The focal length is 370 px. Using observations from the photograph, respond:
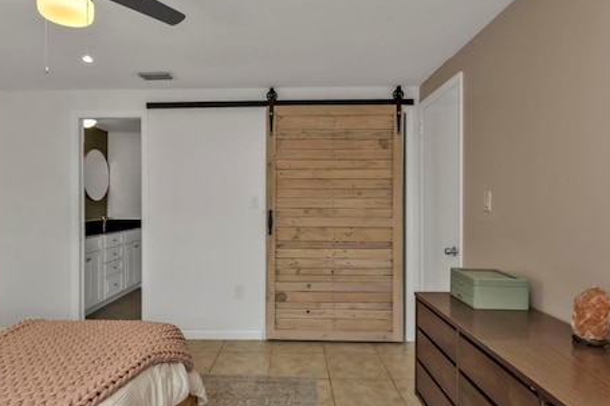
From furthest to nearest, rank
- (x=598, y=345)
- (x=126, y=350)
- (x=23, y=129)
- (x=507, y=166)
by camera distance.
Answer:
(x=23, y=129), (x=507, y=166), (x=126, y=350), (x=598, y=345)

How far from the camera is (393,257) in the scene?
135 inches

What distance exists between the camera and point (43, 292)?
3412mm

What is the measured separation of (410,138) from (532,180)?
1.72m

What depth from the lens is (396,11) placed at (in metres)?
2.07

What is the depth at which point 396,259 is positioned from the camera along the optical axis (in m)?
3.42

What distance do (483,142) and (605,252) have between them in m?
1.00

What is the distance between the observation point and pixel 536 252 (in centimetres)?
179

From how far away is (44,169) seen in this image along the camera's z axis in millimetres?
3405

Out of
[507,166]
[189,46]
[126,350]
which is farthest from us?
[189,46]

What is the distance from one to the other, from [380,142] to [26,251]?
11.7 ft

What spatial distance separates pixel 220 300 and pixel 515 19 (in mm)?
3058

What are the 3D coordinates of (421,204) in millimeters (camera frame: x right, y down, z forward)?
(1054, 12, 3422)

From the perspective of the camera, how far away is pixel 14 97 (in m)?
3.37

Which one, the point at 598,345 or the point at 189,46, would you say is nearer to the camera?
the point at 598,345

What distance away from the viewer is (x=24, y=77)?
3.01 m

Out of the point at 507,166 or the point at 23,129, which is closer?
the point at 507,166

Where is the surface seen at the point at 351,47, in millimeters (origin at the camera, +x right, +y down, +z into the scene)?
(316, -1070, 2542)

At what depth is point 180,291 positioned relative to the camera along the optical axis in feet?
11.3

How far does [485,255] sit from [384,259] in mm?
1263

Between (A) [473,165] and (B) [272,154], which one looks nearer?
(A) [473,165]

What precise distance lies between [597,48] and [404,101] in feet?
6.61

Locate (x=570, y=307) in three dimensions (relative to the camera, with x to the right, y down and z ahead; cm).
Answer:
(108, 43, 158)
